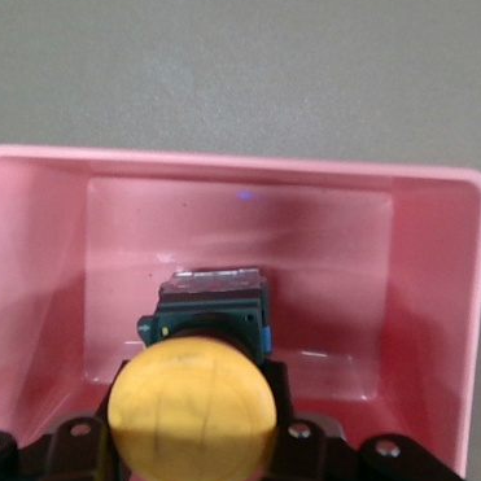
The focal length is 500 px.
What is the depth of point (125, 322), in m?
0.21
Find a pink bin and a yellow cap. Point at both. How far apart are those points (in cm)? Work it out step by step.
Pink bin: at (370, 250), depth: about 20.7 cm
Yellow cap: at (191, 403), depth: about 10.9 cm
Offset in the image plane: about 6.9 cm
Depth offset = 20.7 - 10.9 = 9.8 cm
Straight-line distance = sqrt(offset in the image plane^2 + depth offset^2) = sqrt(6.9^2 + 9.8^2) = 12.0 cm
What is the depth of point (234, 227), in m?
0.21
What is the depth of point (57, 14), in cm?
20.4
